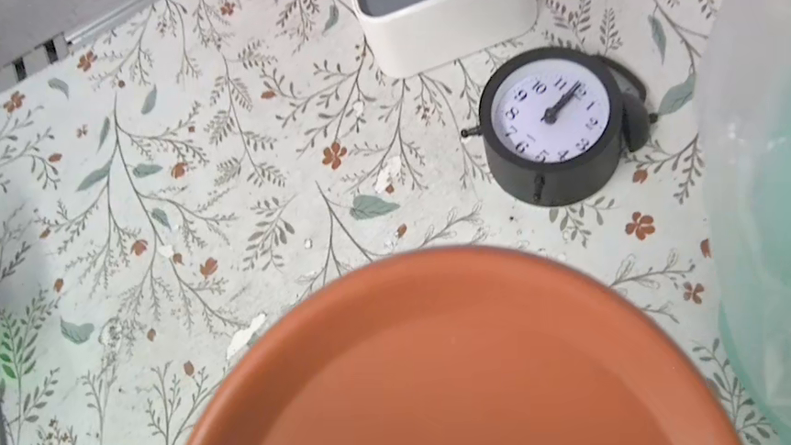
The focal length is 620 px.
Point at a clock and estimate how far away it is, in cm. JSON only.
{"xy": [560, 108], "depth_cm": 37.6}
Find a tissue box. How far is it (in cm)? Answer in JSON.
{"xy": [431, 16], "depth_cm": 40.9}
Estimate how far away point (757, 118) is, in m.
0.142
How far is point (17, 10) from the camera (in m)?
0.575
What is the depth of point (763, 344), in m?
0.167
